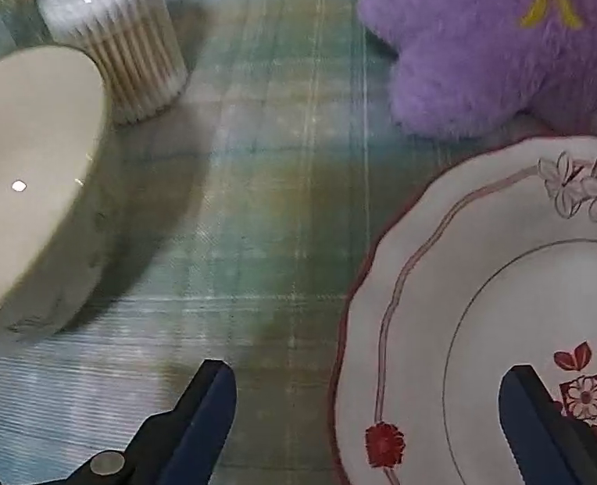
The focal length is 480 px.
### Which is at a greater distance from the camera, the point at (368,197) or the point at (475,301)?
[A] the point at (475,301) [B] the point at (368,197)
[B]

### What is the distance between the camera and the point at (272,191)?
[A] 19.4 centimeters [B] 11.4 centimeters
[A]

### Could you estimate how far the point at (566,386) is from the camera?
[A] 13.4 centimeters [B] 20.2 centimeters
[A]

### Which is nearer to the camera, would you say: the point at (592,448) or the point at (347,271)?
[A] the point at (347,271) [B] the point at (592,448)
[B]

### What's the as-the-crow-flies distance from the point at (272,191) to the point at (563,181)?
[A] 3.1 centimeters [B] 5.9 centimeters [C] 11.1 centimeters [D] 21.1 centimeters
[C]

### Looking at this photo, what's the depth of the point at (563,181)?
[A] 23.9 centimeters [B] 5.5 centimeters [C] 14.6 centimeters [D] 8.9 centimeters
[C]

